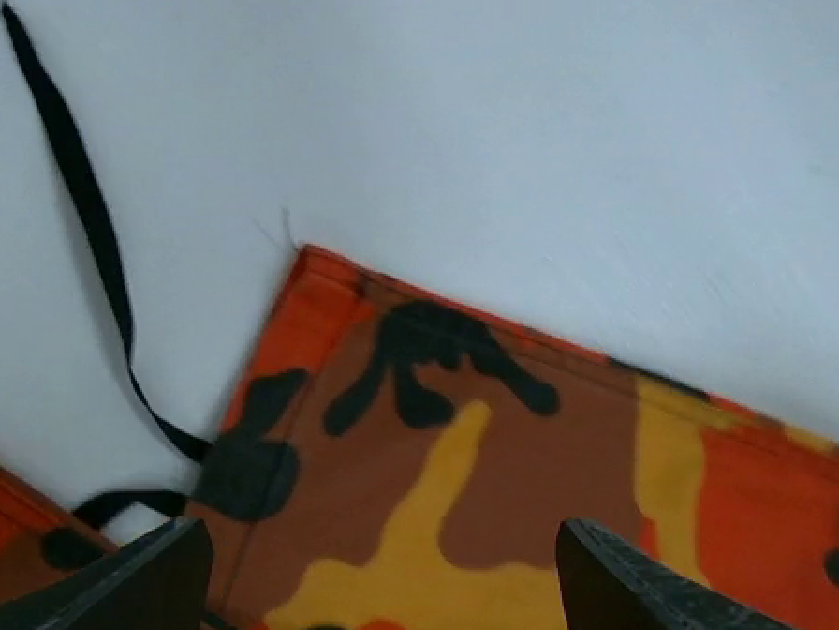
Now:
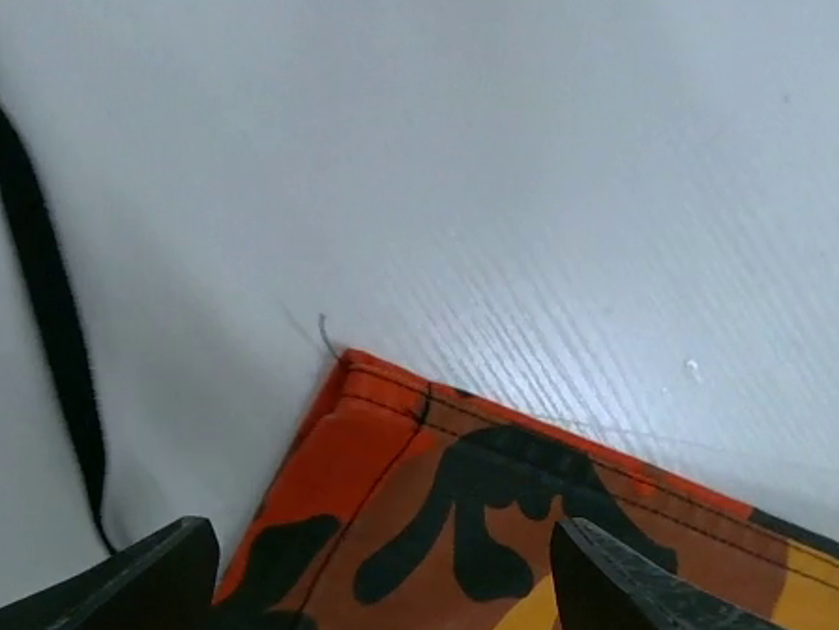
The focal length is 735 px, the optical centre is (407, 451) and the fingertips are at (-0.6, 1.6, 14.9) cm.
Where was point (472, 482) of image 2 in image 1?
[403, 343]
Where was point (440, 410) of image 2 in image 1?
[375, 288]
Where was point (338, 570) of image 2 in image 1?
[310, 410]
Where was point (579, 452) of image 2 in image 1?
[478, 320]
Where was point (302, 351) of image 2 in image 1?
[271, 245]
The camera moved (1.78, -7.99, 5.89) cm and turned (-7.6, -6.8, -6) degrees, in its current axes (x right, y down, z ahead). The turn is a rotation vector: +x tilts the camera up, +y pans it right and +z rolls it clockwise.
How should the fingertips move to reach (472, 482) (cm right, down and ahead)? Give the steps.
In image 1: (403, 343)
Lens distortion: small
With the camera's turn undone = (403, 343) rotated by (7.6, 6.8, 6) degrees = (509, 245)
Shift in y = 245 − 482 = -237 px
Pixels from centre = 245 − 451 = -206 px
Depth = (focal length × move down − pixels from centre × move ahead) / shift = (735 × (-7.99) − (-206) × 5.89) / (-237) = (-5872.65 − (-1213.34)) / (-237) = -4659.31 / (-237) = 19.7 cm
Right of the camera = (x − centre x) × depth / focal length = (472 − 407) × 19.7 / 735 = 1.7 cm
Down from the camera = (y − centre y) × depth / focal length = (482 − 451) × 19.7 / 735 = 0.8 cm
Offset = (right, down, depth) − fingertips = (1.7, 0.8, 19.7) − (-0.6, 1.6, 14.9) = (2.3, -0.8, 4.8) cm
Is that point where the fingertips would close? no
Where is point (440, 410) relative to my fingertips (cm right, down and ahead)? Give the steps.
In image 1: (375, 288)
Lens distortion: small
With the camera's turn undone = (375, 288) rotated by (7.6, 6.8, 6) degrees = (486, 183)
Shift in y = 183 − 410 = -227 px
Pixels from centre = 183 − 451 = -268 px
Depth = (focal length × move down − pixels from centre × move ahead) / shift = (735 × (-7.99) − (-268) × 5.89) / (-227) = (-5872.65 − (-1578.52)) / (-227) = -4294.13 / (-227) = 18.9 cm
Right of the camera = (x − centre x) × depth / focal length = (440 − 407) × 18.9 / 735 = 0.8 cm
Down from the camera = (y − centre y) × depth / focal length = (410 − 451) × 18.9 / 735 = -1.1 cm
Offset = (right, down, depth) − fingertips = (0.8, -1.1, 18.9) − (-0.6, 1.6, 14.9) = (1.4, -2.7, 4.0) cm
Is that point where the fingertips would close? no
